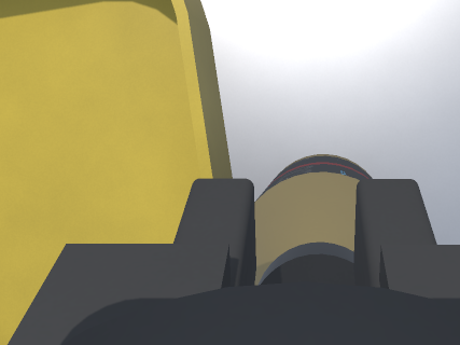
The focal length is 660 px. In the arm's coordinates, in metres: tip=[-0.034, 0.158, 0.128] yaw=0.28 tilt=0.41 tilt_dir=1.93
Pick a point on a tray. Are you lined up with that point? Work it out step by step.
Tray: pixel (14, 121)
Going straight down, the gripper lands at: (313, 182)
Gap right in the picture: about -0.134 m
Gap up in the picture: about 0.015 m
Picture right, in the arm's axes = (cos(yaw), sin(yaw)) = (cos(0.28), sin(0.28)) = (0.961, 0.276)
Picture up, in the arm's axes = (-sin(yaw), cos(yaw)) = (-0.276, 0.961)
Move = gap right * picture right + gap up * picture up = -0.134 * (0.961, 0.276) + 0.015 * (-0.276, 0.961) = (-0.133, -0.023) m
Target = tip + move = (-0.034, 0.158) + (-0.133, -0.023) = (-0.167, 0.135) m
Length of the move = sqrt((-0.133)^2 + (-0.023)^2) = 0.135 m
Lined up (within 0.02 m)? 0.135 >= 0.02, so no
